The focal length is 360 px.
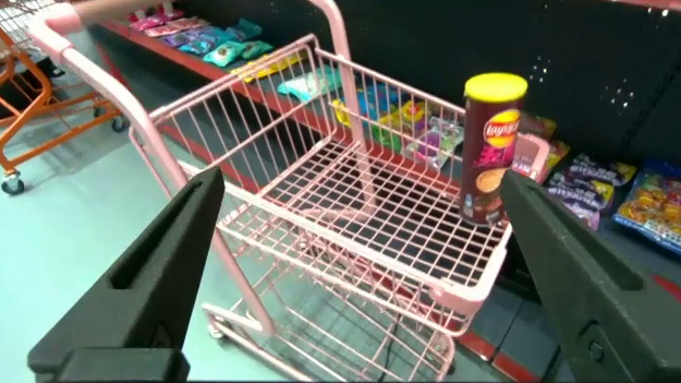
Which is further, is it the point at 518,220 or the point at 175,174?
the point at 175,174

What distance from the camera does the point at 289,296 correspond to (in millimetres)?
1080

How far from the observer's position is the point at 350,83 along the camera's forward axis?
665 millimetres

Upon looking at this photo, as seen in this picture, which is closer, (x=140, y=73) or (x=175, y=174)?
(x=175, y=174)

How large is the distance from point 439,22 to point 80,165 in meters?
1.65

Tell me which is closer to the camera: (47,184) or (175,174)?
(175,174)

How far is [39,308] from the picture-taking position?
1143mm

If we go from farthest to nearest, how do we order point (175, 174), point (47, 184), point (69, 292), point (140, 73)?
point (140, 73)
point (47, 184)
point (69, 292)
point (175, 174)

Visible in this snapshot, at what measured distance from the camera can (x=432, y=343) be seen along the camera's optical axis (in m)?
0.89

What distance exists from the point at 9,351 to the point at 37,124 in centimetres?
127.3

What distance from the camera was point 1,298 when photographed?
1.18 m

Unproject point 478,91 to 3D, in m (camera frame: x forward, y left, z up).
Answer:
(0.424, -0.165, 0.119)

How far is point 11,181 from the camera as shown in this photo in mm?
1479

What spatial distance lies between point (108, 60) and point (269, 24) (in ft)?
5.00

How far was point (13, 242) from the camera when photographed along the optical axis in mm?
1333

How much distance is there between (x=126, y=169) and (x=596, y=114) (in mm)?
1715

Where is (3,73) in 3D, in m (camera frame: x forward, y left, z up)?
(1.590, 1.527, 0.534)

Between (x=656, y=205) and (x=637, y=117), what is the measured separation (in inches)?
7.93

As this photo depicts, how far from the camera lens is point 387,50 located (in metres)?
1.01

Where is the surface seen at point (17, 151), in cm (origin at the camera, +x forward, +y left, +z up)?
(170.1, 157.2, 19.7)

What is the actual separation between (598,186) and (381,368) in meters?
0.63

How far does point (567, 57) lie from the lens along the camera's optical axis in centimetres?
74.6

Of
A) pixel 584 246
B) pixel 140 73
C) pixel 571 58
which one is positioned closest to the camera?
pixel 584 246
